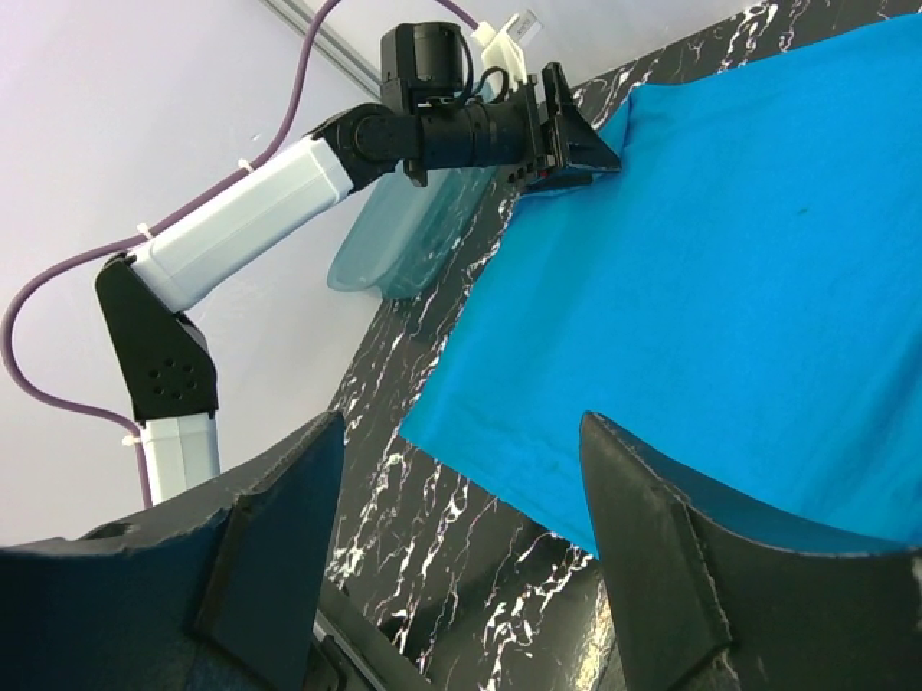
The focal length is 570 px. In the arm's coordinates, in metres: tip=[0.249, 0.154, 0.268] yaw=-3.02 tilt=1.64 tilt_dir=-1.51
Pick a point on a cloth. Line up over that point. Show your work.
Cloth: pixel (718, 298)
Going straight down, the gripper lands at: (827, 647)
Gap right in the image ≈ 0.028 m (measured in the arm's xy plane; from this camera angle, the point appears left of the landing spot)
Gap up in the image ≈ 0.235 m
Image right, in the arm's axes = (cos(yaw), sin(yaw)) = (cos(-3.02), sin(-3.02)) = (-0.993, -0.121)
Image up, in the arm's axes = (-sin(yaw), cos(yaw)) = (0.121, -0.993)
Move = gap right × image right + gap up × image up = 0.028 × (-0.993, -0.121) + 0.235 × (0.121, -0.993) = (0.001, -0.237) m
Target = tip + move = (0.249, 0.154) + (0.001, -0.237) = (0.250, -0.083) m
Distance to move = √(0.001² + (-0.237)²) = 0.237 m
Lined up before the move (within 0.02 m)? 0.237 ≥ 0.02, so no
